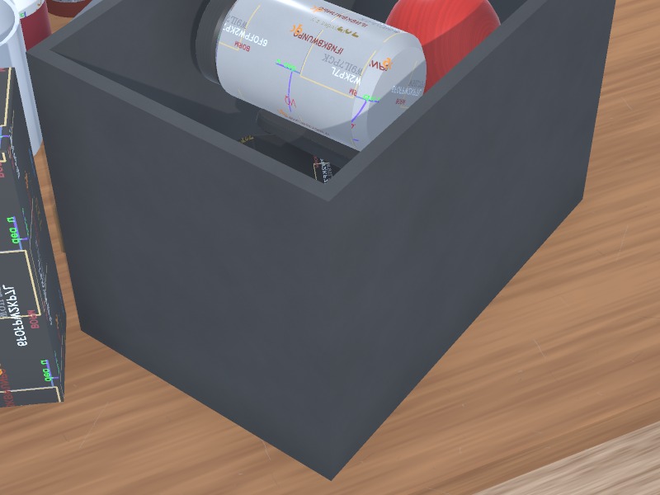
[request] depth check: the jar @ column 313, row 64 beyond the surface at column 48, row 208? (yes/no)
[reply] no
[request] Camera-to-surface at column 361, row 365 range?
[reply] 75.5 cm
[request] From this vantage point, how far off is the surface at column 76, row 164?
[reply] 75.8 cm
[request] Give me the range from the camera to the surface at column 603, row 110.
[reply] 103.3 cm
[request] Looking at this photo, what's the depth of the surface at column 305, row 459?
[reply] 79.4 cm
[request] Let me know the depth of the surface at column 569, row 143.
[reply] 88.8 cm
